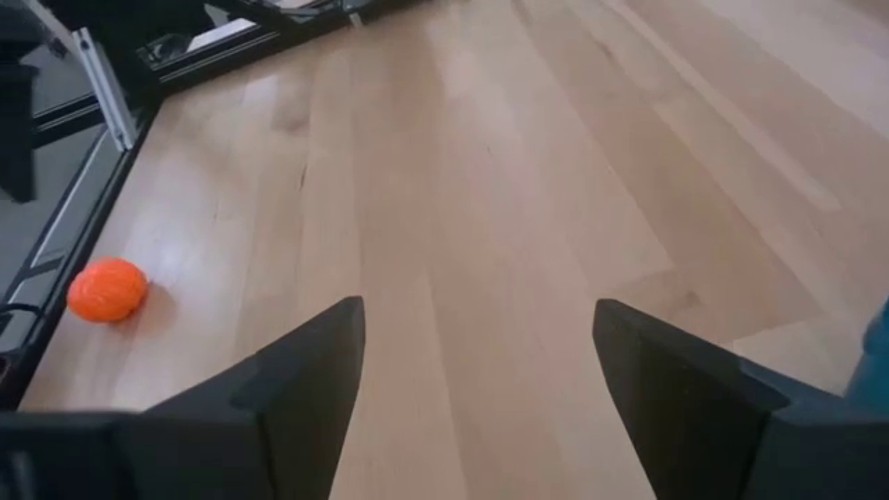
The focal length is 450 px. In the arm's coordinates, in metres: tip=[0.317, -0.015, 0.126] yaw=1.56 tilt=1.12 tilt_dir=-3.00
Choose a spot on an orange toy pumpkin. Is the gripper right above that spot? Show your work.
Orange toy pumpkin: pixel (109, 286)
Spot straight below the gripper: (554, 476)
Offset right in the image ~ -0.312 m
Offset up in the image ~ 0.150 m
Image right, in the arm's axes = (cos(yaw), sin(yaw)) = (cos(1.56), sin(1.56)) = (0.011, 1.000)
Image up, in the arm's axes = (-sin(yaw), cos(yaw)) = (-1.000, 0.011)
Move = offset right * image right + offset up * image up = -0.312 * (0.011, 1.000) + 0.150 * (-1.000, 0.011) = (-0.153, -0.310) m
Target = tip + move = (0.317, -0.015) + (-0.153, -0.310) = (0.164, -0.325) m
Length of the move = sqrt((-0.153)**2 + (-0.310)**2) = 0.346 m
Lined up (within 0.02 m)? 0.346 >= 0.02, so no
